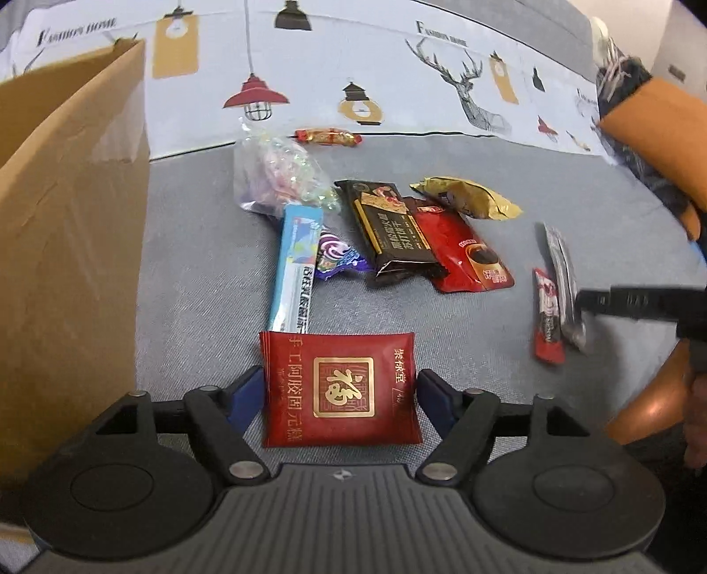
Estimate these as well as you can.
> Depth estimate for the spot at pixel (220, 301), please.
0.187 m.
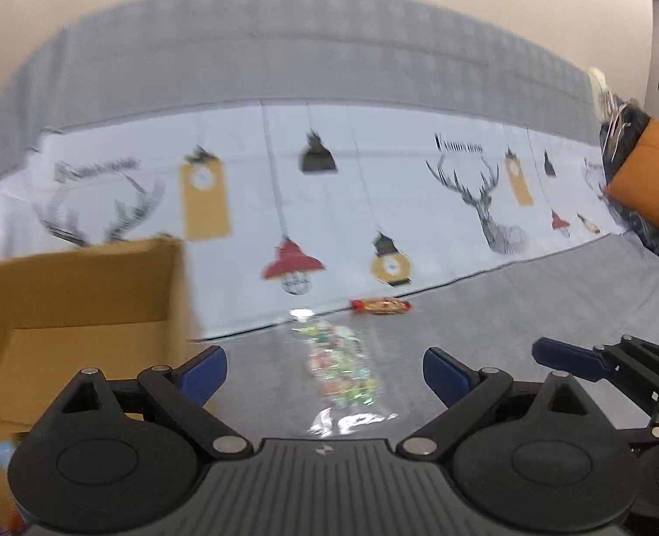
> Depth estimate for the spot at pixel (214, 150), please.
0.409 m.
